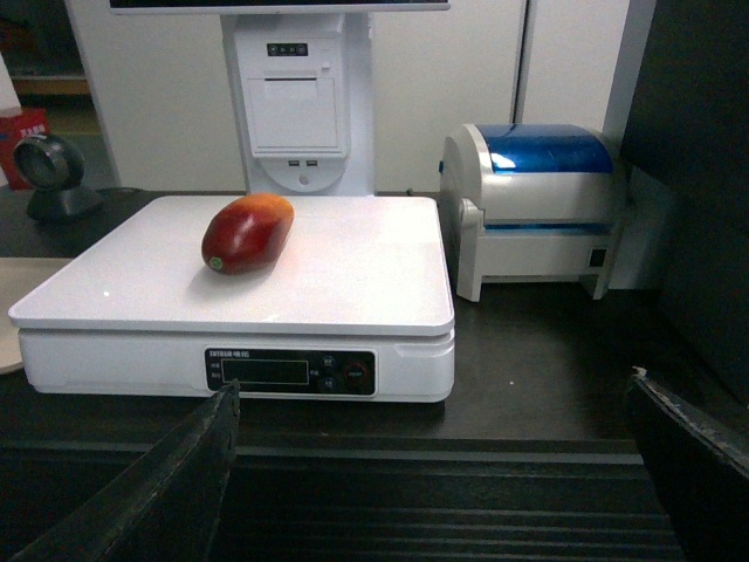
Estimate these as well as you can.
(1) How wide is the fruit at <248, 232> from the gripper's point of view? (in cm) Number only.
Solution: 6.3
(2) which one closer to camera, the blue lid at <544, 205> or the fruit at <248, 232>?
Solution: fruit
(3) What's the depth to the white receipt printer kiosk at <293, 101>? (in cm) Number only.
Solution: 57.1
